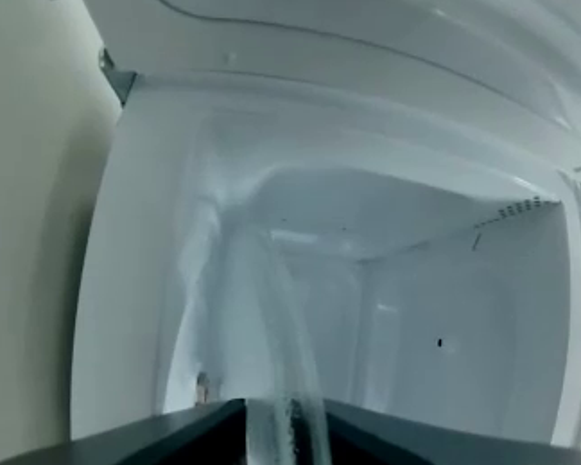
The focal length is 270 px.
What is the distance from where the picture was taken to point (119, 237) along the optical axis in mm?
72

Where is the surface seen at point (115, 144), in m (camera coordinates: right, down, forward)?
(-0.056, -0.030, 0.077)

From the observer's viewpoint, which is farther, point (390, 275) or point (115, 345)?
point (390, 275)

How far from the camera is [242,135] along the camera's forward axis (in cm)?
9.6

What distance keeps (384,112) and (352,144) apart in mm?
19

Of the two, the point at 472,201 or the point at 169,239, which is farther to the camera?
the point at 472,201

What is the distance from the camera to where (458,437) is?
0.05m

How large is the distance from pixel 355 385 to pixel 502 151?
0.970ft

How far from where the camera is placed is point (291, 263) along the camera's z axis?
316 millimetres

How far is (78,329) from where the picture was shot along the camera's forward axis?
63mm

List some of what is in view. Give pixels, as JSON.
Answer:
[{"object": "plate", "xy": [286, 412]}]

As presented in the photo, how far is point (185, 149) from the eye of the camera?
0.266 ft

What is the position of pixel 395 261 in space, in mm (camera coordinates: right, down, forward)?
(111, 29, 277)

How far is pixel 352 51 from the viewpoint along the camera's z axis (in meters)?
0.07

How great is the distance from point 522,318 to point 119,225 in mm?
193

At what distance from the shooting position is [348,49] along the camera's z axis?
0.227ft

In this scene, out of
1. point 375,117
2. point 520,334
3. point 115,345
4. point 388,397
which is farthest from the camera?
point 388,397

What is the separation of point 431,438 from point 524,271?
0.402 ft
